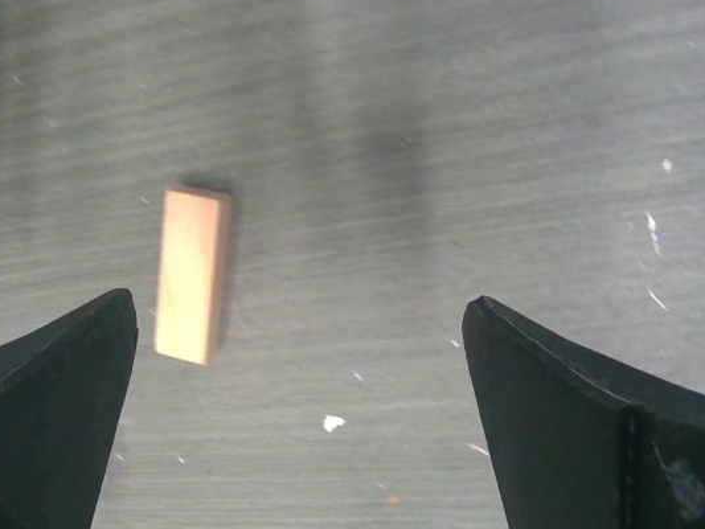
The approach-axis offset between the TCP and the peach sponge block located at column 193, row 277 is 0.06 metres.
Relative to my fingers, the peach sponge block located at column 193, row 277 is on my left.
